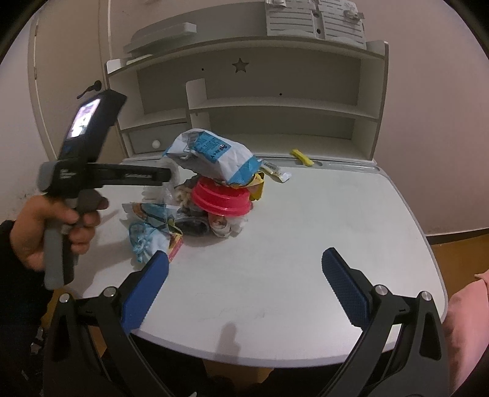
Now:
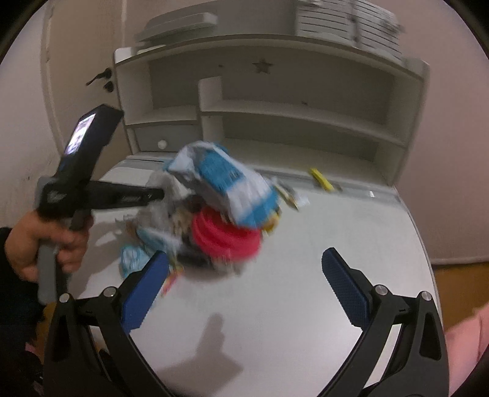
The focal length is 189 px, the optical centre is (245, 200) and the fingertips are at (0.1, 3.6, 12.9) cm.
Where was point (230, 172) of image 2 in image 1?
[219, 145]
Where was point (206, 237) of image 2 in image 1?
[204, 200]
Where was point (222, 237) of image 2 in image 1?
[217, 198]
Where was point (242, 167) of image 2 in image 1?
[229, 141]
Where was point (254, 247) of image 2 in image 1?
[246, 206]
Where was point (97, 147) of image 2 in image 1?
[103, 128]
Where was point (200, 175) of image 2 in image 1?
[195, 150]
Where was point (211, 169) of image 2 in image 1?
[204, 145]
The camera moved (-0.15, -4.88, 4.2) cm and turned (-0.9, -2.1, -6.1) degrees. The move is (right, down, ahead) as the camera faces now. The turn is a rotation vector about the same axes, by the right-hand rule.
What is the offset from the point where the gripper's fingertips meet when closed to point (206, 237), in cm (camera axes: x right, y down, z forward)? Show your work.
In image 1: (204, 200)
Lens distortion: small
With the camera's turn undone = (204, 200) rotated by (0.9, 2.1, 6.1) degrees = (212, 193)
Shift in y = 193 - 237 = -44 px
Pixels from centre = 193 - 200 = -7 px
Depth = (focal length · move down - pixels from centre · move ahead) / shift = (189 · (-4.88) - (-7) · 4.2) / (-44) = (-922.32 - (-29.4)) / (-44) = -892.92 / (-44) = 20.3 cm
Right of the camera ≈ -4.4 cm
Down from the camera ≈ 4.2 cm
From the fingertips = (right, down, depth) - fingertips = (-4.4, 4.2, 20.3) - (0.1, 3.6, 12.9) = (-4.5, 0.6, 7.4) cm
Would the fingertips close on that exact spot? no
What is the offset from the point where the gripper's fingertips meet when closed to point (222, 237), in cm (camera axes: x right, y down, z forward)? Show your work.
In image 1: (217, 198)
Lens distortion: small
With the camera's turn undone = (217, 198) rotated by (0.9, 2.1, 6.1) degrees = (225, 192)
Shift in y = 192 - 237 = -45 px
Pixels from centre = 192 - 200 = -8 px
Depth = (focal length · move down - pixels from centre · move ahead) / shift = (189 · (-4.88) - (-8) · 4.2) / (-45) = (-922.32 - (-33.6)) / (-45) = -888.72 / (-45) = 19.7 cm
Right of the camera = (x - centre x) · depth / focal length = (222 - 245) · 19.7 / 189 = -2.4 cm
Down from the camera = (y - centre y) · depth / focal length = (237 - 200) · 19.7 / 189 = 3.9 cm
From the fingertips = (right, down, depth) - fingertips = (-2.4, 3.9, 19.7) - (0.1, 3.6, 12.9) = (-2.5, 0.3, 6.8) cm
Would the fingertips close on that exact spot? no
